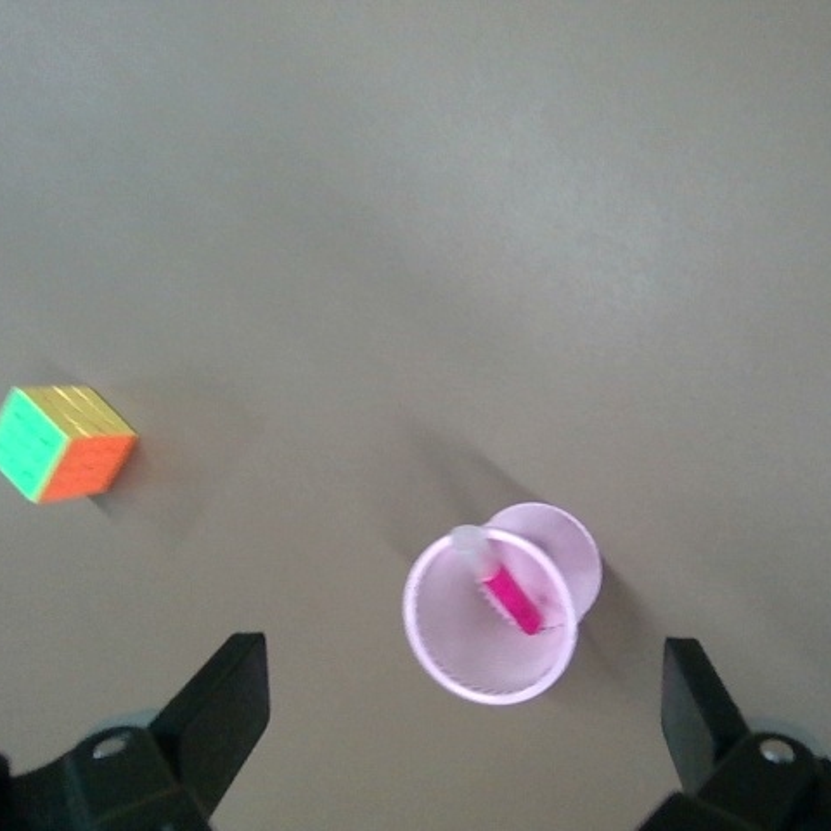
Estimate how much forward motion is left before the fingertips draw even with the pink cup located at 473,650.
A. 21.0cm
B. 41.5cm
A
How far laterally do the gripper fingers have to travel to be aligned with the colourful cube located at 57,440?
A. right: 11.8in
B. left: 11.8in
B
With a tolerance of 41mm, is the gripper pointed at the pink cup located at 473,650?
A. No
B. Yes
A
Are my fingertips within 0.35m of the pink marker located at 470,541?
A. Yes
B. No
A
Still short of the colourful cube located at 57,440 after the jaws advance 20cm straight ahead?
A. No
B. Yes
B
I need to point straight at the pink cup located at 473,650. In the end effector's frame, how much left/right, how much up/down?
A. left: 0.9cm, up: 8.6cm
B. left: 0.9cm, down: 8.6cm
B
